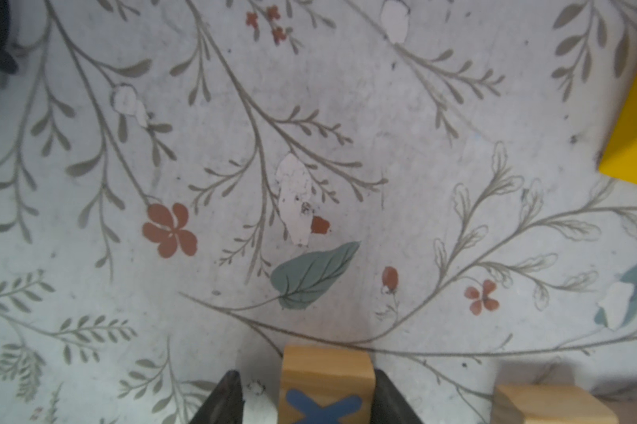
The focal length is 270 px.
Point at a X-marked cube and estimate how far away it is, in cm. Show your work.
Pixel: (327, 381)
Endpoints: (279, 397), (370, 405)
Apparent size = sqrt((370 - 279)**2 + (405 - 397)**2) = 91 px
Real size ~ 2.9 cm
Distance from the camera = focal length * real size / apparent size = 270 * 2.9 / 91 = 8.6 cm
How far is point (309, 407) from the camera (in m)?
0.08
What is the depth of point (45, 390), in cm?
10.1
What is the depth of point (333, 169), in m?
0.09
